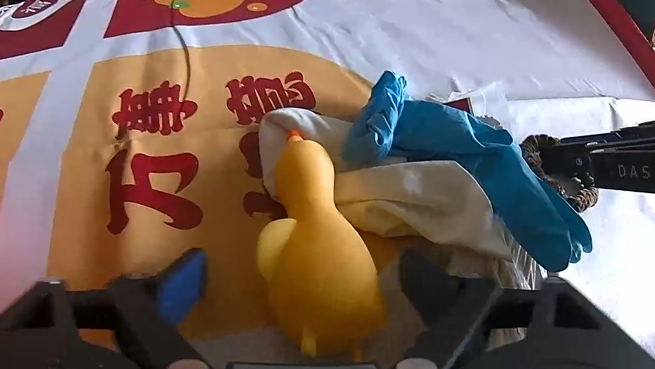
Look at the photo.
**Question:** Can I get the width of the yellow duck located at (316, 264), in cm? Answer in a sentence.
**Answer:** The yellow duck located at (316, 264) has a width of 4.1 centimeters.

